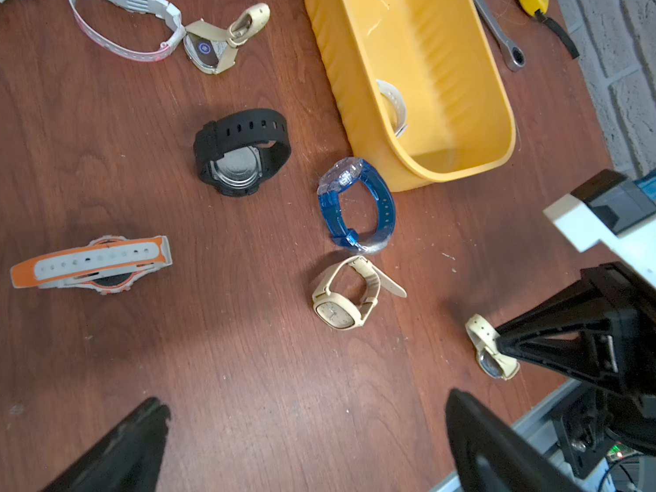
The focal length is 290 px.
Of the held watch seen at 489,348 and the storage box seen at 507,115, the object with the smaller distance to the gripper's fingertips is the held watch.
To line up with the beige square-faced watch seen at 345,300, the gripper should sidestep right.
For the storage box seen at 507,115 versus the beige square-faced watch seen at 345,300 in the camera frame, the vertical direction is up.
